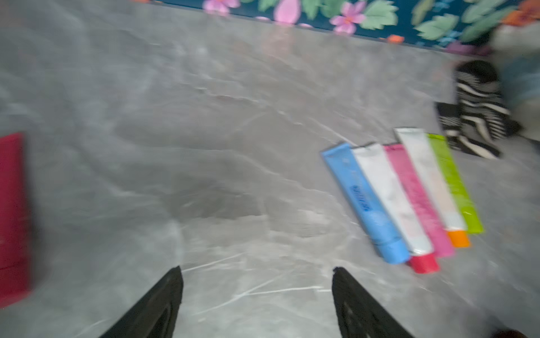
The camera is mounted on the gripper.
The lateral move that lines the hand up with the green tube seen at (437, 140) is 29 cm to the right.
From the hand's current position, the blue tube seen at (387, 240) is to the right.
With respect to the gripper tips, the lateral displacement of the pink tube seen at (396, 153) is 20 cm to the right.
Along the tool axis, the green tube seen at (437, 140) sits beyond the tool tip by 24 cm.
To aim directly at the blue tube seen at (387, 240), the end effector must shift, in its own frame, down.
